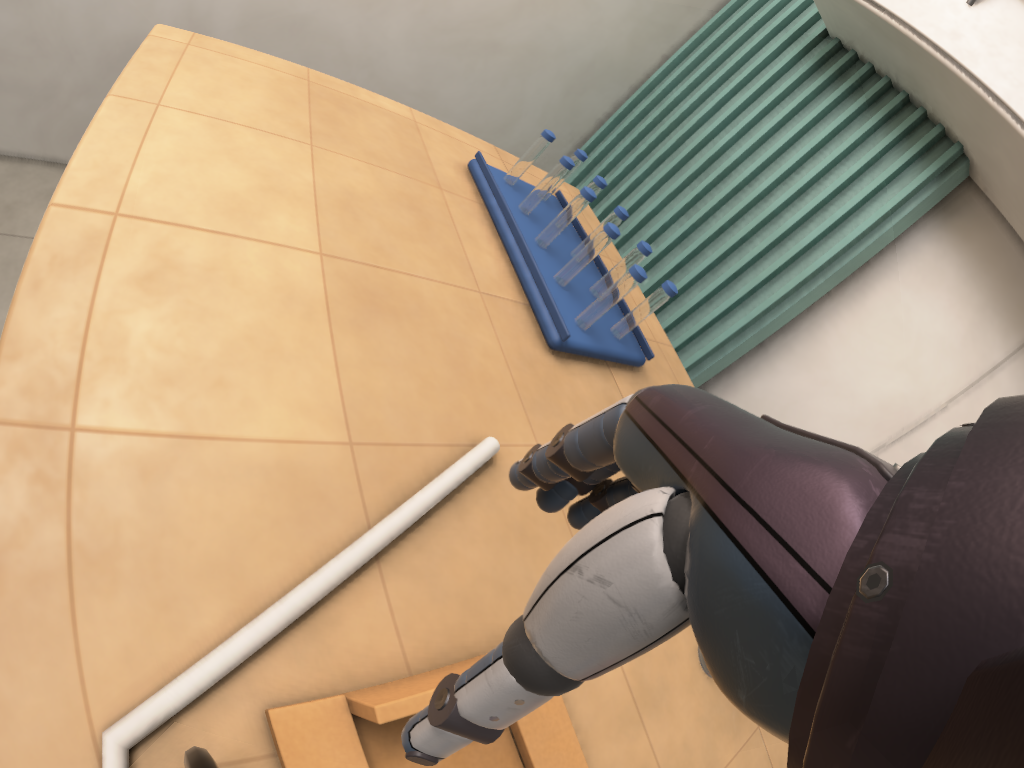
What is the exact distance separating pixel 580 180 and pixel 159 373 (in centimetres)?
195.6

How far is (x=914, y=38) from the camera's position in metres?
0.723

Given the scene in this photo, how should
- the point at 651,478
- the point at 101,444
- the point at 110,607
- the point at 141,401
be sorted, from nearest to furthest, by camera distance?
the point at 651,478, the point at 110,607, the point at 101,444, the point at 141,401

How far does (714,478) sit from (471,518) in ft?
1.438

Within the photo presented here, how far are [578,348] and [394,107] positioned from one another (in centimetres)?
65.3

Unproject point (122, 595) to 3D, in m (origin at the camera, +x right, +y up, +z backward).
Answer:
(-0.264, -0.143, -0.245)

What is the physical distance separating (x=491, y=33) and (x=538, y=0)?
0.671 feet

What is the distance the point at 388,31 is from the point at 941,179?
1765 mm

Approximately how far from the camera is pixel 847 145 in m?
1.159

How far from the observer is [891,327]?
121.9 cm

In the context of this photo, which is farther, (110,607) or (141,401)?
(141,401)

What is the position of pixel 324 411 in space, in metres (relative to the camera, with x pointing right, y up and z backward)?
(-0.175, -0.026, -0.444)

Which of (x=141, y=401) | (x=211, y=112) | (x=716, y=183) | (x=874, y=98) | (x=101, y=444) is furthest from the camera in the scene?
(x=716, y=183)

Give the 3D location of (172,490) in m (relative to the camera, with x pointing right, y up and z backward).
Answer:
(-0.256, -0.080, -0.310)

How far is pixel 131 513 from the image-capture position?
27.9 cm

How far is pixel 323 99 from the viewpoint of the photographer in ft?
2.513

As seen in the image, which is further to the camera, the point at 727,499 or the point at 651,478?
the point at 651,478

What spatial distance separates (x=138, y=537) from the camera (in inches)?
10.79

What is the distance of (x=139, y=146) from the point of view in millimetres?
442

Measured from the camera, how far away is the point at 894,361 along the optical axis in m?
1.209

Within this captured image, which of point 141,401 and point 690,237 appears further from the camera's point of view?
point 690,237

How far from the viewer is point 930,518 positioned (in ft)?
0.110

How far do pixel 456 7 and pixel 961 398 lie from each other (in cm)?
198.2
